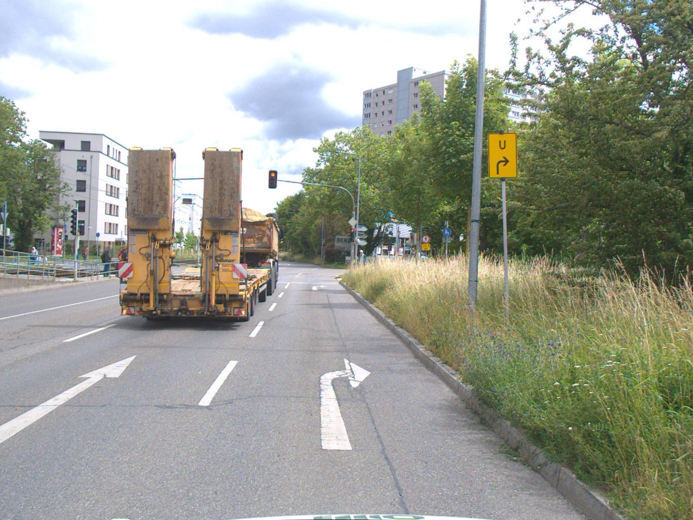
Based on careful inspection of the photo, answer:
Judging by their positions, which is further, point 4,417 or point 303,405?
point 303,405

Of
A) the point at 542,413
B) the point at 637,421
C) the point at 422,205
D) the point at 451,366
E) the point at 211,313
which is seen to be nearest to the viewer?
the point at 637,421

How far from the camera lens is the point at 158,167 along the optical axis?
540 inches

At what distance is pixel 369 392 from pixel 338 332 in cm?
580

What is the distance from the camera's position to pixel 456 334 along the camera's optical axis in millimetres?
9026

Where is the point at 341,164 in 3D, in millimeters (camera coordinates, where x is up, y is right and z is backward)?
(10066, -626, -77081)

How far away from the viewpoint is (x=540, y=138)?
40.7 ft

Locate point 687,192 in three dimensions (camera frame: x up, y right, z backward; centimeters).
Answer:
(91, 480, -993)

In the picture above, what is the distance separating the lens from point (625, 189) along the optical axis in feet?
35.6

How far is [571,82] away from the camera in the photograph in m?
12.0

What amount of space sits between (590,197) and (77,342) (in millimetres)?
9119

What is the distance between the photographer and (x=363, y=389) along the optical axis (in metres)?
8.25

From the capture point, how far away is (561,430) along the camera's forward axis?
5065 mm

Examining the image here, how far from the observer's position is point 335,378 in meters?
8.90

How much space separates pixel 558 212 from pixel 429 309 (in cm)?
336

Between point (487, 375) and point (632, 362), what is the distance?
5.90 ft

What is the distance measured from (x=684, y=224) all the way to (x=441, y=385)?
5299mm

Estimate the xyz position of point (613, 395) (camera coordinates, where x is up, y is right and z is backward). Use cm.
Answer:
(-85, 177, -467)

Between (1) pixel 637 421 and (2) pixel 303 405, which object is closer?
(1) pixel 637 421

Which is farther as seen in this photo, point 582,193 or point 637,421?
point 582,193

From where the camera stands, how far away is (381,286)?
2051 cm

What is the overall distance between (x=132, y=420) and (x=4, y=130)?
7607 centimetres

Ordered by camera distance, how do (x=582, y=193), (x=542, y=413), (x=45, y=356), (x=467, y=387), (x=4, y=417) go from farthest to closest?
(x=582, y=193) > (x=45, y=356) > (x=467, y=387) > (x=4, y=417) > (x=542, y=413)
